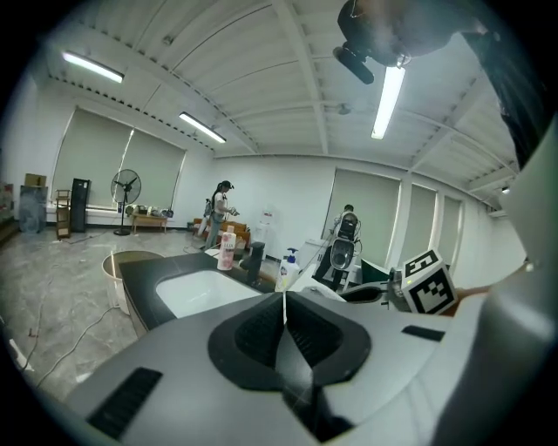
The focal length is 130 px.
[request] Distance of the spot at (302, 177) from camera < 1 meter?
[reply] no
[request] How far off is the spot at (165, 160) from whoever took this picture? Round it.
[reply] 2.7 meters
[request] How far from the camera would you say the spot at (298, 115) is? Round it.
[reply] 1.8 meters
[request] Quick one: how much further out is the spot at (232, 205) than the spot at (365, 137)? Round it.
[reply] 1.8 meters
